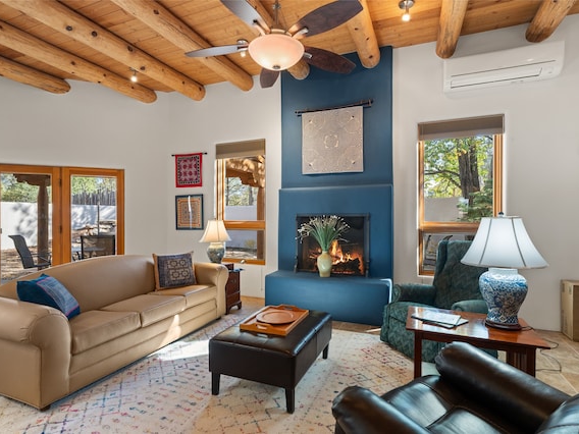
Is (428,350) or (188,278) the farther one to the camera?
(188,278)

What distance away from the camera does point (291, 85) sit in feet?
15.2

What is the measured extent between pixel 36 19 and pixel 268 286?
377cm

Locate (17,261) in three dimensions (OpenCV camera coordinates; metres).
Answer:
(-3.94, 0.64, 4.68)

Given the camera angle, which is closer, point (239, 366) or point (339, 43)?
point (239, 366)

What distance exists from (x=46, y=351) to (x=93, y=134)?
4115 millimetres

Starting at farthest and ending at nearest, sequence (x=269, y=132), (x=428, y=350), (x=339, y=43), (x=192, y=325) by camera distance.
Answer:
1. (x=269, y=132)
2. (x=339, y=43)
3. (x=192, y=325)
4. (x=428, y=350)

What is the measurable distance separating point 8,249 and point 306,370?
4818 mm

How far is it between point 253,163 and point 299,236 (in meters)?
1.48

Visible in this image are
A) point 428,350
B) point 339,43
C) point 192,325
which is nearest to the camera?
point 428,350

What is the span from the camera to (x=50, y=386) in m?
2.06

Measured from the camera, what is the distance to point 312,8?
3234mm

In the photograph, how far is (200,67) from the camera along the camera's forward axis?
4.64 meters

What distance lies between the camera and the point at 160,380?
8.09 ft

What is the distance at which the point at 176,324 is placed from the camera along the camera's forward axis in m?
3.13

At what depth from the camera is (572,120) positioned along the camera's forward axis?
3457mm

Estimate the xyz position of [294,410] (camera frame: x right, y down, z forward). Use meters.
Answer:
(0.03, 1.25, 2.08)

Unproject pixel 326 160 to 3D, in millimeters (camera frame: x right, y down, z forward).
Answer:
(511, -778, 4437)

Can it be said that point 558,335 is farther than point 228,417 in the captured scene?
Yes

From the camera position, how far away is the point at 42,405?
2039 mm

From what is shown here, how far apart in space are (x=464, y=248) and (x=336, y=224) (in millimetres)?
1535

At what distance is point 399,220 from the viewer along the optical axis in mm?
4117

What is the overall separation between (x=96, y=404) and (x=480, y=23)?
16.5 feet
